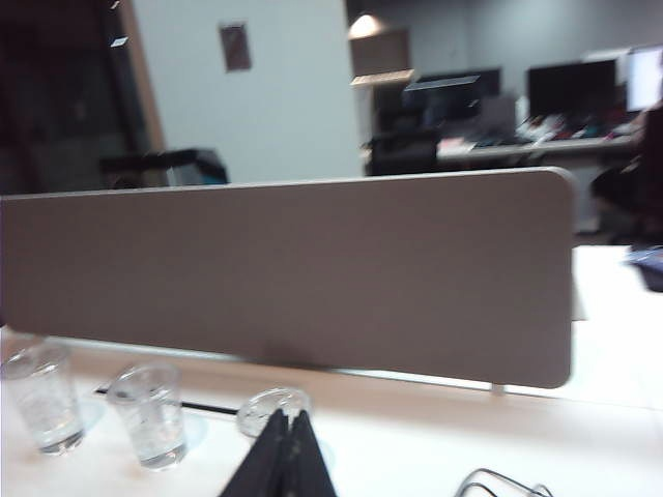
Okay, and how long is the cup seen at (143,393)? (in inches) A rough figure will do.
Probably 6 in.
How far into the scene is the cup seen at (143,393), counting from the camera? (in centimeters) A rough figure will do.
I'd estimate 65 cm.
